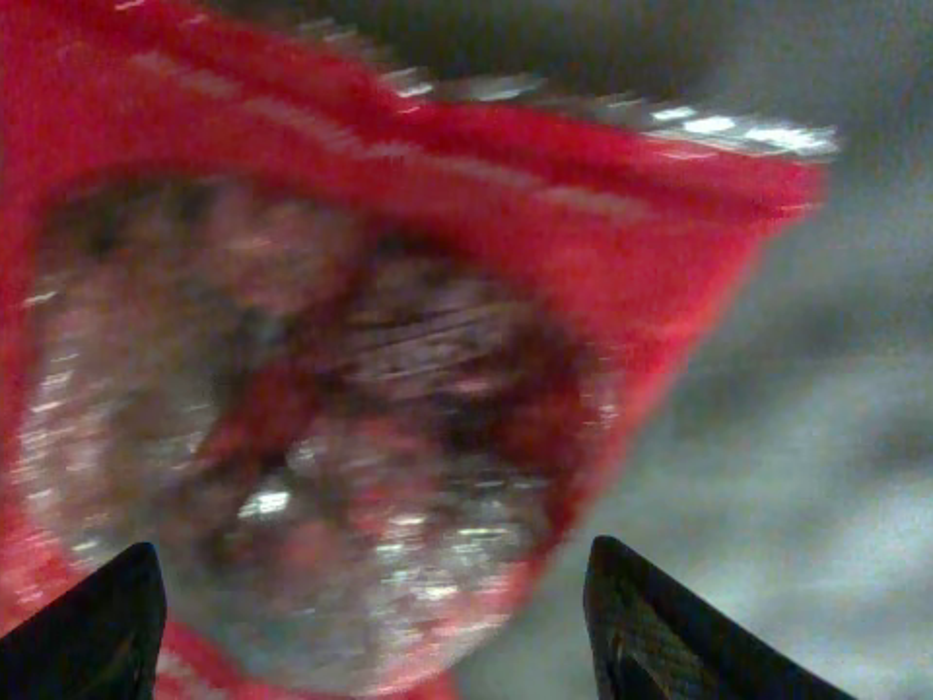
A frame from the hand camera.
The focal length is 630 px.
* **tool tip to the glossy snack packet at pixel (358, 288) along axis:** 1.8 cm.
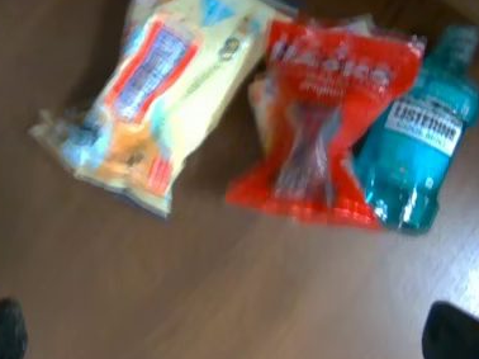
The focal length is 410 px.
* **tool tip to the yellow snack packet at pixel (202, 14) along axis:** 28.3 cm.
